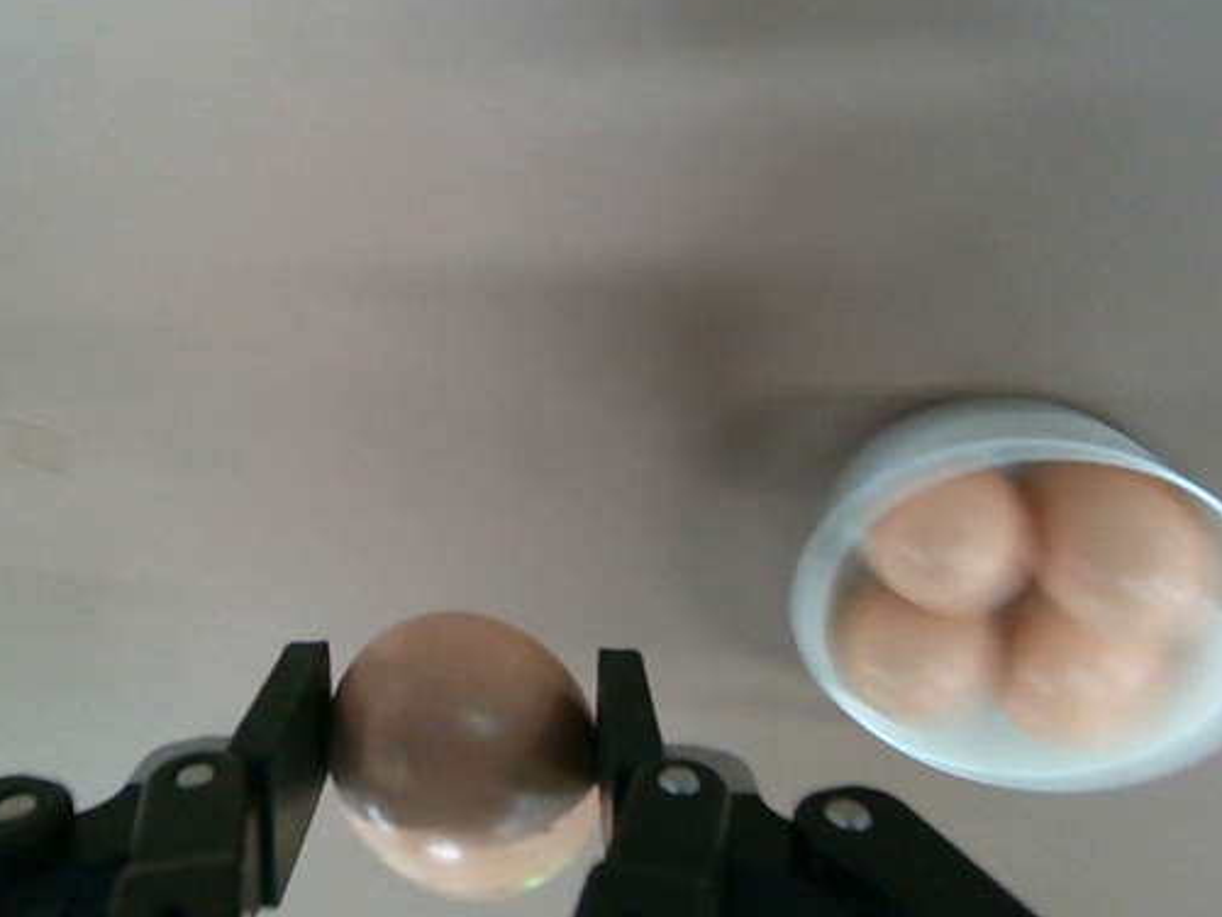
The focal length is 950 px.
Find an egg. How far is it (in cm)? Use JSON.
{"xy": [950, 547], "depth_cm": 24.9}
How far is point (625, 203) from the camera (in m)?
0.282
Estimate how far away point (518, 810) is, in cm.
14.2
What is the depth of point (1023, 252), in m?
0.260
